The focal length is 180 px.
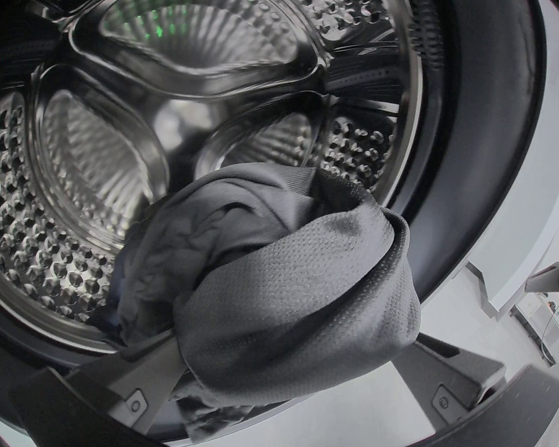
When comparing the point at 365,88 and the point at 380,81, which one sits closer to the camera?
the point at 380,81

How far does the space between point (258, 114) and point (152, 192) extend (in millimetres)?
195

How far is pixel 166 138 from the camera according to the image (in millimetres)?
190

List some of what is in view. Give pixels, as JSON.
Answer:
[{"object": "drum", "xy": [97, 140]}, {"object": "clothes", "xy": [286, 277]}, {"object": "dark rubber seal", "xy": [473, 140]}]

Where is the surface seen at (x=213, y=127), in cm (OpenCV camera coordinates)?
(-8.9, -12.9, 20.9)

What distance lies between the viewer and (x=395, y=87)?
143 millimetres

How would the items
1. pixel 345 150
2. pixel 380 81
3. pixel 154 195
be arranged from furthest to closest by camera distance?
1. pixel 345 150
2. pixel 154 195
3. pixel 380 81

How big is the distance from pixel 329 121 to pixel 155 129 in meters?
0.284

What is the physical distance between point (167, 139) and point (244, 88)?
0.402ft

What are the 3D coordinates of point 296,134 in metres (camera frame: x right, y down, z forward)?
(0.030, -0.168, 0.310)

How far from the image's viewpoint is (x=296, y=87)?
23.9 centimetres

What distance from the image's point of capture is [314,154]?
339 millimetres

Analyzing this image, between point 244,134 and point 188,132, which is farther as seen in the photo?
point 244,134

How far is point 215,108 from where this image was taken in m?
0.198

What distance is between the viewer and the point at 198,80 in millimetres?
170

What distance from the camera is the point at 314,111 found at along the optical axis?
0.930 ft

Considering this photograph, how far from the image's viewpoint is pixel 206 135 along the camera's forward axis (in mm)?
211

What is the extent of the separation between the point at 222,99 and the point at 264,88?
65 millimetres
